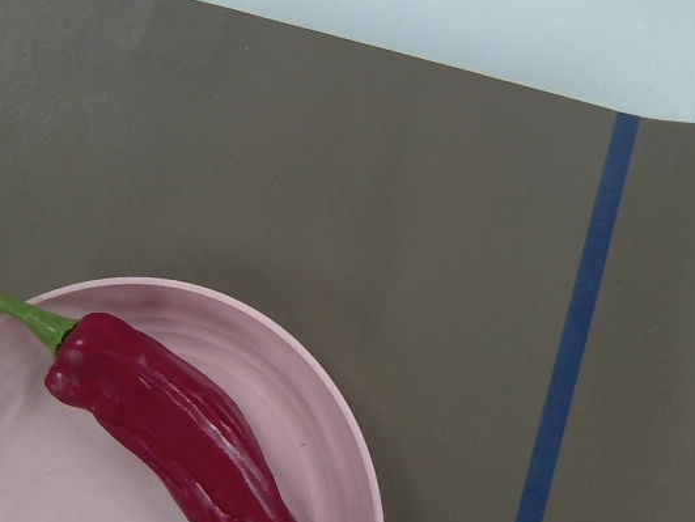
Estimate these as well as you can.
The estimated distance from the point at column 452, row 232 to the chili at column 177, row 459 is 14.5 cm.
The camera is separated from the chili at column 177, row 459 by 21.2 cm.
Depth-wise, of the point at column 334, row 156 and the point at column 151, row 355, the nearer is the point at column 151, row 355.
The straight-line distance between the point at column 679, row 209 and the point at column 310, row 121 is 16.7 cm.
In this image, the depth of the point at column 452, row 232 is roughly 26.8 cm.
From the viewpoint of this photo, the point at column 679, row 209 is 26.6 cm away.
